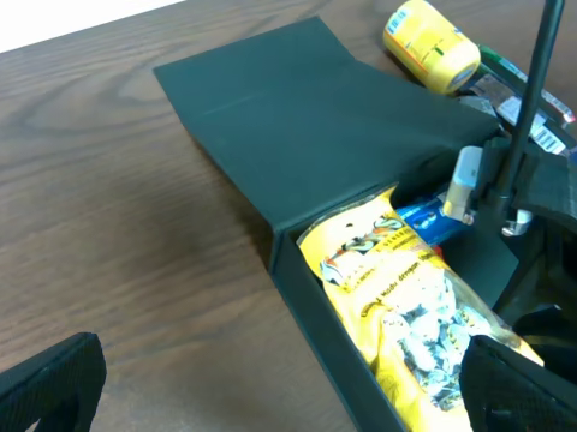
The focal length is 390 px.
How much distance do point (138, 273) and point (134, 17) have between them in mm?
302

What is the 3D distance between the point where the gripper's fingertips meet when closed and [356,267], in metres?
0.16

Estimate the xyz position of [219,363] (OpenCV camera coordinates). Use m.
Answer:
(-0.051, 0.107, 0.283)

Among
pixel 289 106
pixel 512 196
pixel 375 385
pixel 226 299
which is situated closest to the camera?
pixel 512 196

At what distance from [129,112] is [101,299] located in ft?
0.60

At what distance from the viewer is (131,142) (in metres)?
0.36

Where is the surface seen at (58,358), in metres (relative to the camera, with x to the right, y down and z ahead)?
(-0.046, 0.029, 0.077)

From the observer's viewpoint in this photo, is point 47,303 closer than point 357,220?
No

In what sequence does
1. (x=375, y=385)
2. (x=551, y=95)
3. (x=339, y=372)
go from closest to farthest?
(x=375, y=385), (x=339, y=372), (x=551, y=95)

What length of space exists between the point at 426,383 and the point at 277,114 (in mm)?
247

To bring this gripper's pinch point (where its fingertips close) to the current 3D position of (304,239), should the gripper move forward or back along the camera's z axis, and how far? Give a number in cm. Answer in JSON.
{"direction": "forward", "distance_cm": 15.2}

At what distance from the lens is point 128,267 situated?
306mm

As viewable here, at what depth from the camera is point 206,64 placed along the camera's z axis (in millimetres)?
411

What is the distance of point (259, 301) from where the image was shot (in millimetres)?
306

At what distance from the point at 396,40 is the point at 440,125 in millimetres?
159

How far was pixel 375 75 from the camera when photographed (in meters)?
0.39

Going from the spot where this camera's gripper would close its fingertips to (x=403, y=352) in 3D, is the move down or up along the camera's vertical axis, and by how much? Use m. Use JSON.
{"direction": "down", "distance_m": 0.045}

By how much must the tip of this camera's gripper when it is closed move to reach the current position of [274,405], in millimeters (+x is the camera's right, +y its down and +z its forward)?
(-7, 100, 180)

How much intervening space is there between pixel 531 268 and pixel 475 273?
0.14 m

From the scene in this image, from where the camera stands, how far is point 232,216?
33.6 cm

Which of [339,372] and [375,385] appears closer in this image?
[375,385]

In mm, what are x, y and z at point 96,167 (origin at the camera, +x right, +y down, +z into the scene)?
(-171, -43, 342)

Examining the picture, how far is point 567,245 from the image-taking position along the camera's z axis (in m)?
0.19

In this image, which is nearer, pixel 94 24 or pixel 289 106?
pixel 289 106

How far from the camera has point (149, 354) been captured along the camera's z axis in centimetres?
27.9

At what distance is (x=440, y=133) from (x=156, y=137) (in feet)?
0.81

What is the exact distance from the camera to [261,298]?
0.31 meters
